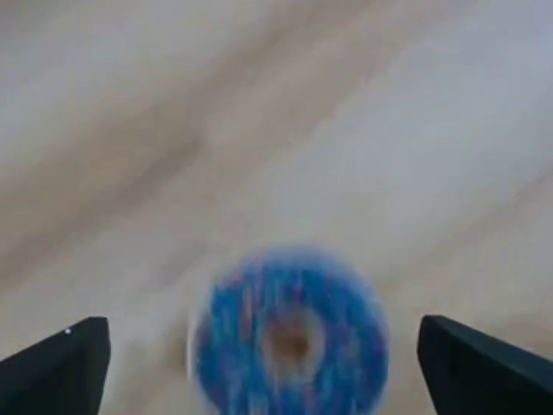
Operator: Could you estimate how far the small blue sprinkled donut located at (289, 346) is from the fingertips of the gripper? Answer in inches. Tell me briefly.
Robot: roughly 0.5in
